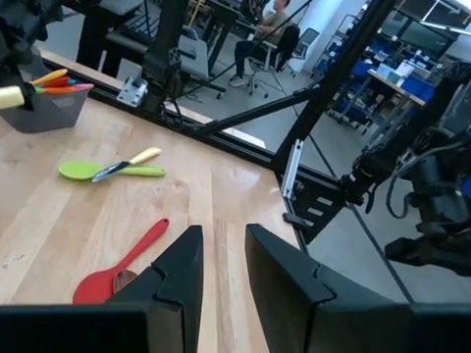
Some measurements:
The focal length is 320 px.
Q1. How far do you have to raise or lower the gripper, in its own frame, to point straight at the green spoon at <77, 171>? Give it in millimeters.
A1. For the arm to point straight at the green spoon at <77, 171>, its up/down shift in the tool frame is 104 mm down.

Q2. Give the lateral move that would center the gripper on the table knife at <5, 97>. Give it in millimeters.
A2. The side-to-side move that centers the gripper on the table knife at <5, 97> is 201 mm to the left.

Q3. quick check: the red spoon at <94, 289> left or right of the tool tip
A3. Aligning the TCP with the red spoon at <94, 289> requires a shift to the left.

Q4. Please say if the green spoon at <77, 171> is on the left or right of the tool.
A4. To bring the tool in line with the green spoon at <77, 171>, nudge it left.

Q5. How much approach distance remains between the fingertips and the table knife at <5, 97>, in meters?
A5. Looking down the gripper's axis, the fingertips are behind the table knife at <5, 97> by 0.234 m.

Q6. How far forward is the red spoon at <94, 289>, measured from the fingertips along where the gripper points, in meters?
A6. The gripper's remaining advance to be level with the red spoon at <94, 289> is 0.206 m.

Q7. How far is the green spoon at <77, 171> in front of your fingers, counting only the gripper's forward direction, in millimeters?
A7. The along-axis distance from the fingertips to the green spoon at <77, 171> works out to 383 mm.

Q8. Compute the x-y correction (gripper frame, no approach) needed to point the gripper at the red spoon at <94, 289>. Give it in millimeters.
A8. To center the red spoon at <94, 289> on the tool axis, the gripper moves 124 mm to the left and 191 mm down.

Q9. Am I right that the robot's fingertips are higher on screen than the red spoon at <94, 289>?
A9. Yes.

